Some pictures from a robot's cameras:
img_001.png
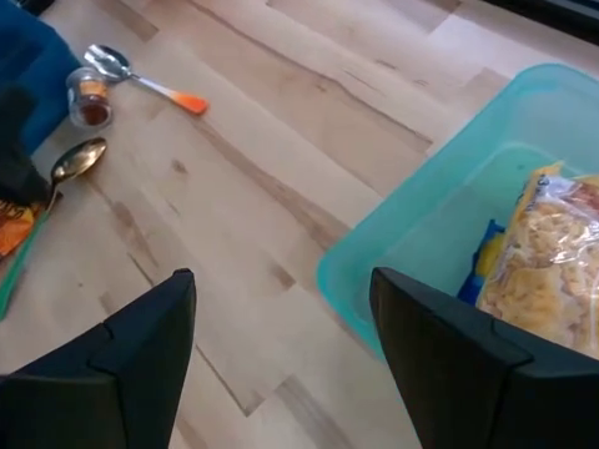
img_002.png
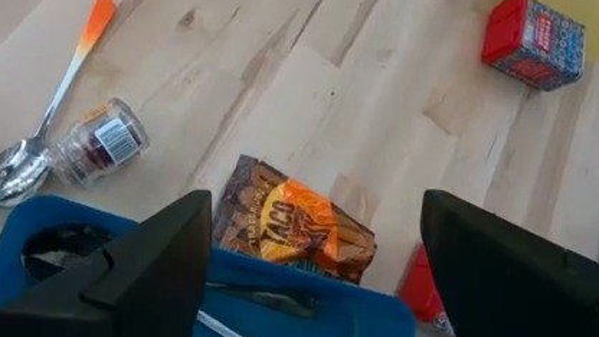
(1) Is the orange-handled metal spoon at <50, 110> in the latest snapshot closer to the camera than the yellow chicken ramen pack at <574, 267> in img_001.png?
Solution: No
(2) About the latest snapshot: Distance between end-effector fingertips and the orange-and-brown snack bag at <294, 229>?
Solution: About 239mm
